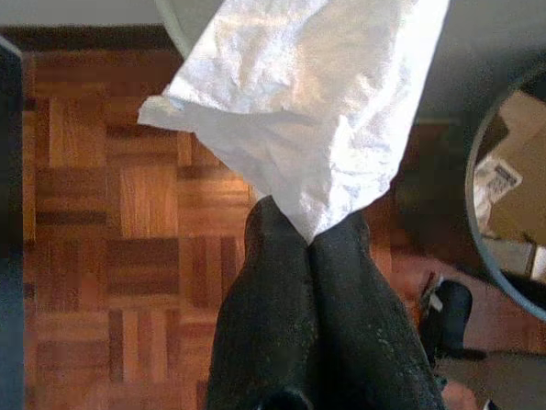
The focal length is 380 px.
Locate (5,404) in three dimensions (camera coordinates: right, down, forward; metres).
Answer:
(-0.443, 0.328, 0.626)

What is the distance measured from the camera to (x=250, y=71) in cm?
7.6

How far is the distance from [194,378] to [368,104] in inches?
27.77

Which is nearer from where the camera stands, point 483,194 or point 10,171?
point 483,194

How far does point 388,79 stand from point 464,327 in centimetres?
69.7

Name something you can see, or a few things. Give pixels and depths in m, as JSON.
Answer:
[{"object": "crumpled white paper", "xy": [309, 88], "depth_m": 0.073}]

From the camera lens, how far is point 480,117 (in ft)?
1.30

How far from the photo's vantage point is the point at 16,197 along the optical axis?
65.7cm

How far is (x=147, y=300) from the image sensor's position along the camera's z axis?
673mm

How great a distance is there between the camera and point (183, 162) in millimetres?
678

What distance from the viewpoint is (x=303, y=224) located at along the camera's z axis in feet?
0.23

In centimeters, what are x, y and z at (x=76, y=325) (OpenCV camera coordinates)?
(-35.1, 21.6, 67.2)

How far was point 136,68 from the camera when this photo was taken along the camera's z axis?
677mm

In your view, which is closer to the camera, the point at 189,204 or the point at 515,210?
the point at 515,210

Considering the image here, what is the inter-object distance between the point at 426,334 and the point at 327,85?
681 millimetres

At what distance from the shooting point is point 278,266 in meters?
0.06

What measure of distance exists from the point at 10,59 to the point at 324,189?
0.79 metres

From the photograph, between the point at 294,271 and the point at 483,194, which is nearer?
the point at 294,271
